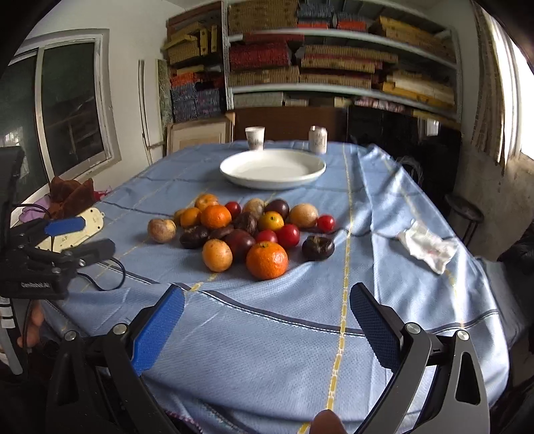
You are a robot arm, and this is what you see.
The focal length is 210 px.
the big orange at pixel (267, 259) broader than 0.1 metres No.
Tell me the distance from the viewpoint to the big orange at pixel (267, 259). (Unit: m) Approximately 0.22 metres.
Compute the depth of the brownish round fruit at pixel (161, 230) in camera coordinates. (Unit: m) About 0.28 metres.
